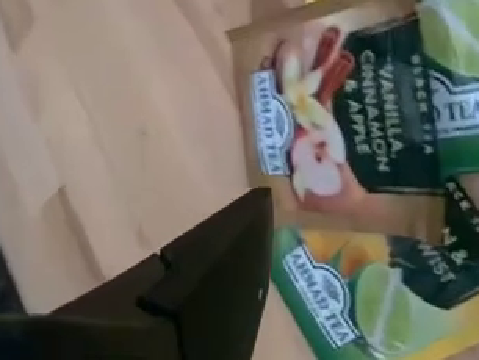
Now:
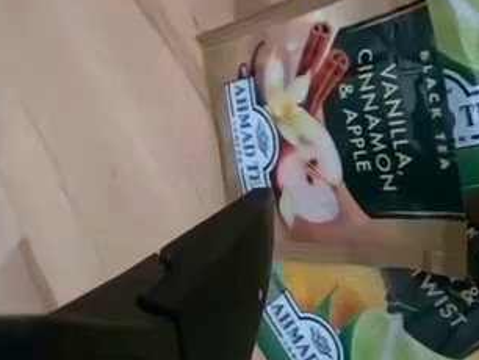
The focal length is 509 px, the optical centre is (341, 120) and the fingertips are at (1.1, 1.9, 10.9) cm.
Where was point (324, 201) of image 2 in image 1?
[331, 177]
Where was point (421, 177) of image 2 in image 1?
[410, 160]
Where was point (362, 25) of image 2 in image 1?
[366, 31]
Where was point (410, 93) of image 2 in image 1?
[403, 90]
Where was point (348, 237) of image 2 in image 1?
[349, 208]
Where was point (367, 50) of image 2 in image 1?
[368, 52]
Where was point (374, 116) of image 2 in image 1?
[374, 108]
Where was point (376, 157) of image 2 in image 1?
[374, 142]
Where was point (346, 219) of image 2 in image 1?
[348, 193]
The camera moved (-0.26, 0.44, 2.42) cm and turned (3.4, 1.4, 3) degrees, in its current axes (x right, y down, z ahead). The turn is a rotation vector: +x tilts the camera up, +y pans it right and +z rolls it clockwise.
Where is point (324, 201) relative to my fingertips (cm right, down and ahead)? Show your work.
Same point in image 1: (331, 177)
Lens distortion: small
Without the rotation = (331, 177) rotated by (-3.4, -1.4, -3) degrees = (322, 209)
Disparity in y = 209 - 201 = 8 px, too small to triangulate
Estimated depth ≈ 12.6 cm
Right of the camera = (x - centre x) × depth / focal length = (324 - 341) × 12.6 / 509 = -0.4 cm
Down from the camera = (y - centre y) × depth / focal length = (201 - 120) × 12.6 / 509 = 2.0 cm
Offset = (right, down, depth) - fingertips = (-0.4, 2.0, 12.6) - (1.1, 1.9, 10.9) = (-1.5, 0.1, 1.7) cm
If I closed now, would that point be between the fingertips? no
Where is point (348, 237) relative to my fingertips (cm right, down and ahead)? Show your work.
Same point in image 1: (349, 208)
Lens distortion: small
Without the rotation = (349, 208) rotated by (-3.4, -1.4, -3) degrees = (342, 239)
Disparity in x = 342 - 348 = -6 px, too small to triangulate
Estimated depth ≈ 12.4 cm
Right of the camera = (x - centre x) × depth / focal length = (348 - 341) × 12.4 / 509 = 0.2 cm
Down from the camera = (y - centre y) × depth / focal length = (237 - 120) × 12.4 / 509 = 2.9 cm
Offset = (right, down, depth) - fingertips = (0.2, 2.9, 12.4) - (1.1, 1.9, 10.9) = (-0.9, 1.0, 1.5) cm
If I closed now, would that point be between the fingertips? maybe
